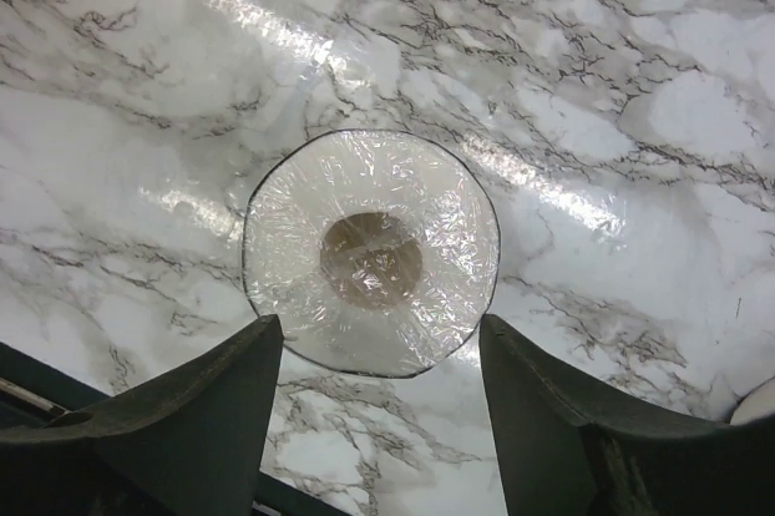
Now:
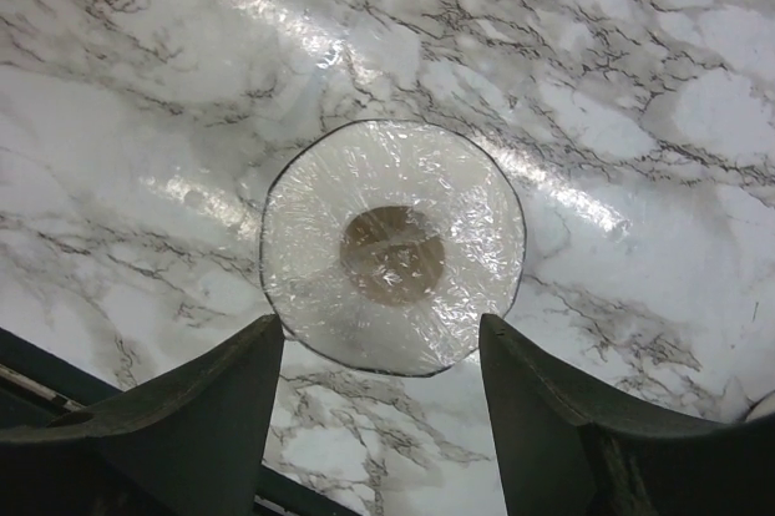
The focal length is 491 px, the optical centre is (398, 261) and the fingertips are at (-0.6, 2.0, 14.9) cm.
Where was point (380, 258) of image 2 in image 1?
[359, 263]
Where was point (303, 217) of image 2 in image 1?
[283, 225]
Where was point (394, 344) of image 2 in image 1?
[376, 346]
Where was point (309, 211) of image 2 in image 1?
[288, 219]
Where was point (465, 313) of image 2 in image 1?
[443, 315]
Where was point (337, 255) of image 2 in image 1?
[317, 261]
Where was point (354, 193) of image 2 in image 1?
[331, 201]
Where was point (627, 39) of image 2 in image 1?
[602, 44]
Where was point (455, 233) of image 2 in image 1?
[430, 237]
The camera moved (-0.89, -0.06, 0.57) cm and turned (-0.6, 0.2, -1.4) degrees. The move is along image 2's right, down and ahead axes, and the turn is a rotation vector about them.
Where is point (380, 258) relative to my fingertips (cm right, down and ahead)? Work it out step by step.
Match in image 1: (359, 263)
Lens distortion: small
Corrected for the turn = (359, 263) rotated by (0.6, -0.2, 1.4) degrees = (357, 257)
Disparity in x = 357 − 380 = -23 px
Pixels from centre = 357 − 398 = -41 px
Depth = (focal length × move right − pixels from centre × move ahead) ÷ disparity = (491 × (-0.89) − (-41) × 0.57) ÷ (-23) = (-436.99 − (-23.37)) ÷ (-23) = -413.62 ÷ (-23) = 18.0 cm
Right of the camera = (x − centre x) × depth ÷ focal length = (380 − 398) × 18.0 ÷ 491 = -0.7 cm
Down from the camera = (y − centre y) × depth ÷ focal length = (258 − 261) × 18.0 ÷ 491 = -0.1 cm
From the fingertips = (right, down, depth) − fingertips = (-0.7, -0.1, 18.0) − (-0.6, 2.0, 14.9) = (-0.1, -2.1, 3.1) cm
Would closing now pinch that exact spot? no
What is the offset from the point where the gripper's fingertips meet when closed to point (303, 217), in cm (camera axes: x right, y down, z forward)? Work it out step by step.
Match in image 1: (283, 225)
Lens distortion: small
Corrected for the turn = (283, 225) rotated by (0.6, -0.2, 1.4) degrees = (282, 217)
Disparity in x = 282 − 303 = -21 px
Pixels from centre = 282 − 398 = -116 px
Depth = (focal length × move right − pixels from centre × move ahead) ÷ disparity = (491 × (-0.89) − (-116) × 0.57) ÷ (-21) = (-436.99 − (-66.12)) ÷ (-21) = -370.87 ÷ (-21) = 17.7 cm
Right of the camera = (x − centre x) × depth ÷ focal length = (303 − 398) × 17.7 ÷ 491 = -3.4 cm
Down from the camera = (y − centre y) × depth ÷ focal length = (217 − 261) × 17.7 ÷ 491 = -1.6 cm
From the fingertips = (right, down, depth) − fingertips = (-3.4, -1.6, 17.7) − (-0.6, 2.0, 14.9) = (-2.8, -3.6, 2.8) cm
Would closing now pinch that exact spot? no
